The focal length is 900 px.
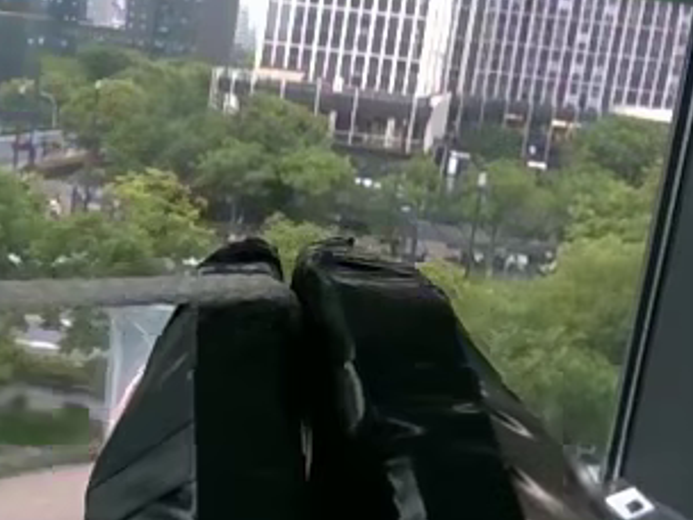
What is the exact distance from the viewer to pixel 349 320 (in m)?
0.075

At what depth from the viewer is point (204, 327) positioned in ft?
0.241

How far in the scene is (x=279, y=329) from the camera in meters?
0.076

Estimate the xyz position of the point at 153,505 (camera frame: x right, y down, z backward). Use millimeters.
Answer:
(-13, 17, -61)

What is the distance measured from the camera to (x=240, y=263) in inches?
3.24

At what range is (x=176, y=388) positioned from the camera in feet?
0.223

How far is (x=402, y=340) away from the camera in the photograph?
0.074 metres

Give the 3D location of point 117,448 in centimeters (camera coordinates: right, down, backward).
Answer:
(-1.7, 1.4, -6.6)

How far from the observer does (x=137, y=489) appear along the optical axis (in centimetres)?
6.2

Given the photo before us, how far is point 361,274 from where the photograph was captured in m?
0.082

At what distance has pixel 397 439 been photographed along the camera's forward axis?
6.5cm
